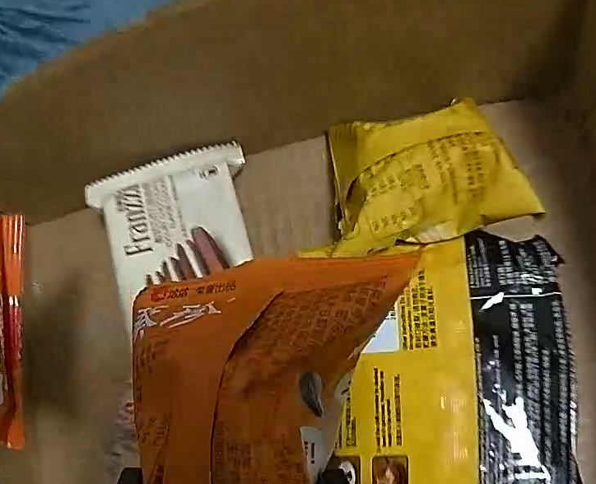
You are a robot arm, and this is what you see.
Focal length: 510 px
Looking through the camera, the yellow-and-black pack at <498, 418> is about 159 mm away.
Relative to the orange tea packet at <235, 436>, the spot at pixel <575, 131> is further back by 126 mm.
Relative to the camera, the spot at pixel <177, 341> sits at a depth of 109 mm.
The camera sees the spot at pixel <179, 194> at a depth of 236 mm.
